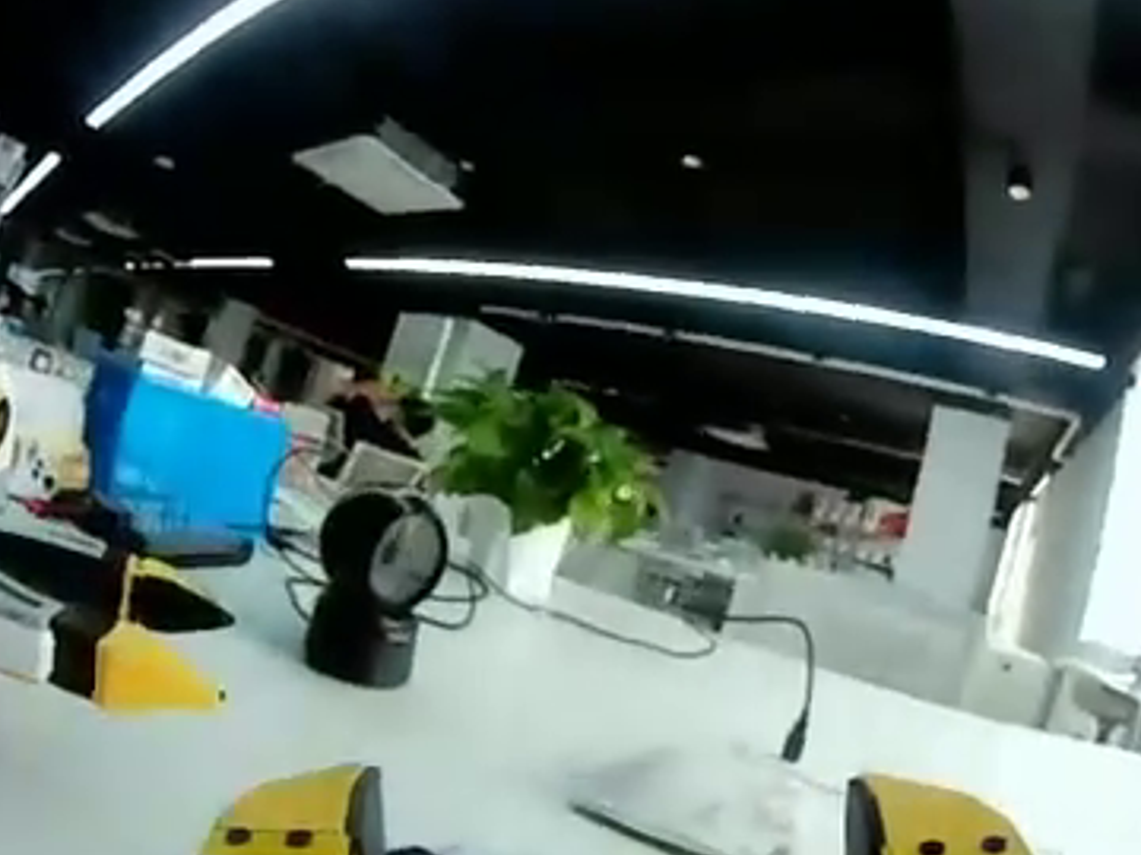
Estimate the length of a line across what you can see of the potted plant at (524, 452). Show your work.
Physical span: about 26.8 cm
Endpoints: (470, 381), (585, 532)
Apparent span = sqrt((585 - 470)^2 + (532 - 381)^2) = 190 px
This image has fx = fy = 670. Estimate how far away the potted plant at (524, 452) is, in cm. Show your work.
Distance from the camera = focal length * physical span / apparent span = 670 * 26.8 / 190 = 94.5 cm
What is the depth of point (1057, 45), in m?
1.69
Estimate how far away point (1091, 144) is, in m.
2.06
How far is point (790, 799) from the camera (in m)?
0.39
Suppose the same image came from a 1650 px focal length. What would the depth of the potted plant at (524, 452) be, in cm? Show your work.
Distance from the camera = focal length * physical span / apparent span = 1650 * 26.8 / 190 = 232.7 cm
